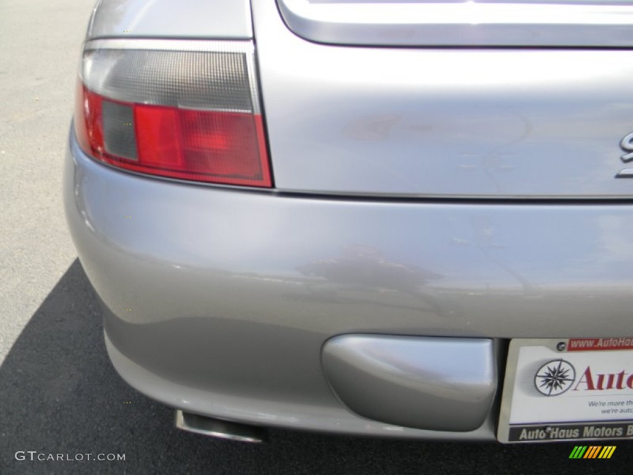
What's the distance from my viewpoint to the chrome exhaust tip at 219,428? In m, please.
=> approx. 1.557 m
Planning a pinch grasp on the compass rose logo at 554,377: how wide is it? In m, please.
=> approx. 0.062 m
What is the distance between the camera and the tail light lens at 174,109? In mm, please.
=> approx. 1395 mm
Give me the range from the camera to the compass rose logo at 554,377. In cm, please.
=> approx. 142.7 cm
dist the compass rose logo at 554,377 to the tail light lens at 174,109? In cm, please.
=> approx. 67.9 cm
